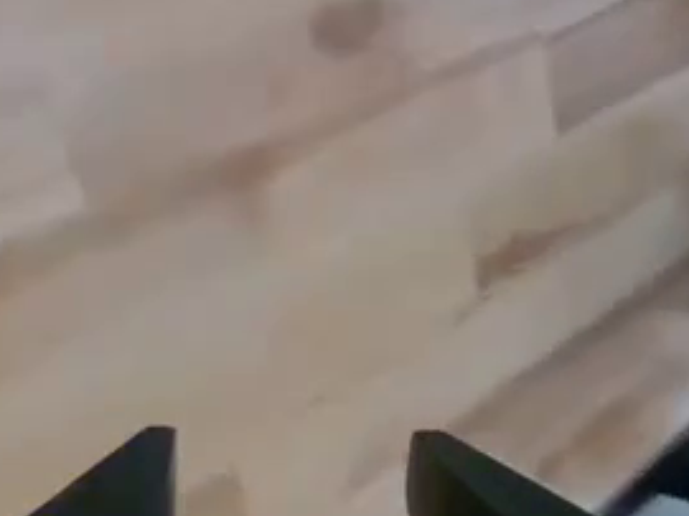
- I need to know which of pixel (x=194, y=301) and pixel (x=446, y=16) is farther from the camera.
= pixel (x=446, y=16)
- From the camera, how far is pixel (x=408, y=80) (cm)? A rough figure will do. Leave out the unit.
= 30
- please estimate depth for pixel (x=313, y=204)
(in cm) A rough figure will do. Leave out the unit.
= 27
- Need depth of pixel (x=153, y=128) from the camera. (in cm) A rough figure will do. Leave out the unit.
= 23
